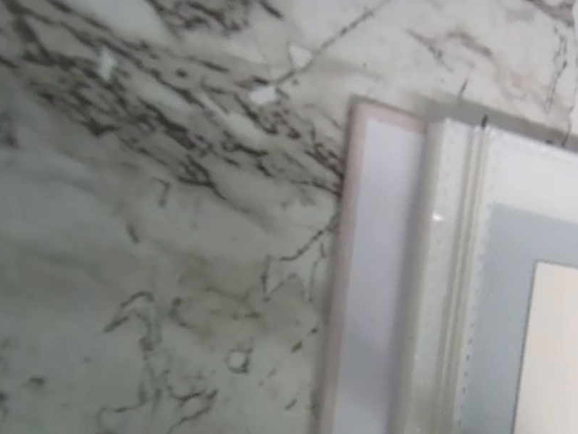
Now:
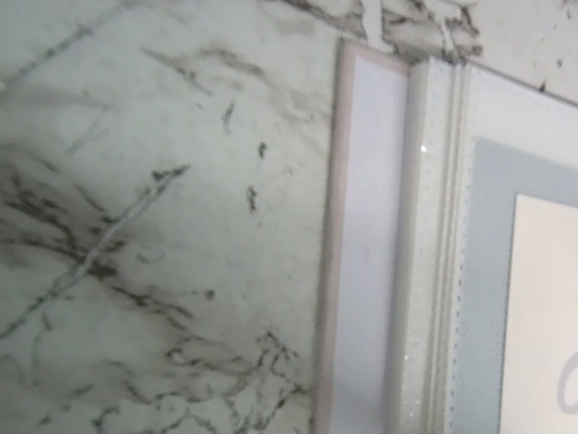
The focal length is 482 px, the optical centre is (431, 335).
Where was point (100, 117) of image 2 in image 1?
[371, 85]
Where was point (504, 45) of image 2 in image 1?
out of view
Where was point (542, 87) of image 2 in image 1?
out of view
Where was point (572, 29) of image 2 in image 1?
out of view
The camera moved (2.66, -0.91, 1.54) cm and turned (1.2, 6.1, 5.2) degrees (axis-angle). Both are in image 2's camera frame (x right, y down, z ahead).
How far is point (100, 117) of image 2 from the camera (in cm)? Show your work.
In image 1: (371, 85)
Lens distortion: small, but non-square pixels can throw off triangulation
Estimated depth ~ 7.4 cm
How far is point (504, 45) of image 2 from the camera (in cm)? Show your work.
In image 1: out of view, so can't triangulate
Estimated depth ~ 10.7 cm
